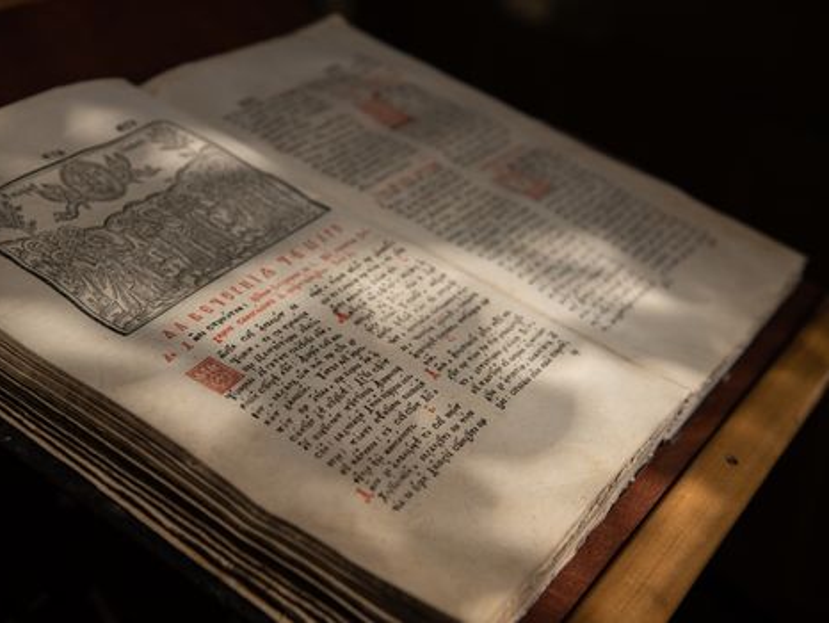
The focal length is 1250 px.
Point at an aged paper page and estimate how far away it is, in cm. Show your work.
Pixel: (500, 194)
Endpoints: (169, 72), (762, 317)
Size in pixels = √((762 − 169)² + (317 − 72)²) = 642 px
Actual size ≈ 26.0 cm
Depth = focal length × actual size / size in pixels = 1250 × 26.0 / 642 = 50.6 cm
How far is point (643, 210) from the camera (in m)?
0.522
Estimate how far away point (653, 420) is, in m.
0.411
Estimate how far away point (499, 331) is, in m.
0.429
